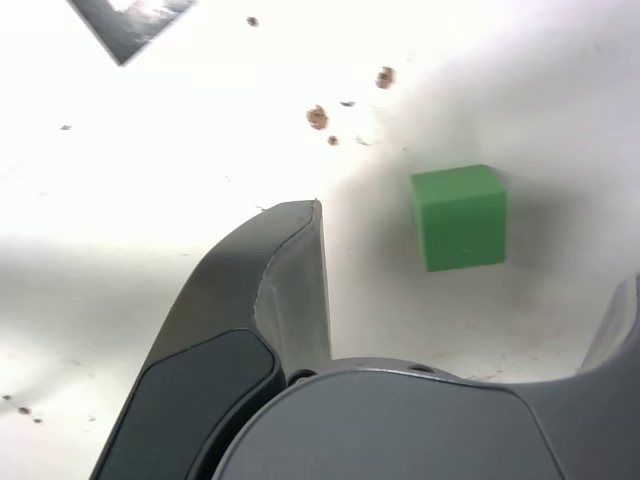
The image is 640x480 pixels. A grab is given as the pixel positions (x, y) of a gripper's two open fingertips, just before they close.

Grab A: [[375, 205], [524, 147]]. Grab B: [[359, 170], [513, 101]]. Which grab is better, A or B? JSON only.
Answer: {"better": "A", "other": "misses"}

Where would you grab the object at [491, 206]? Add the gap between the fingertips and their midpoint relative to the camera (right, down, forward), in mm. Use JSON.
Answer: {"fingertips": [[392, 215], [511, 201]], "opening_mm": 64, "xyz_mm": [75, -18, 217]}

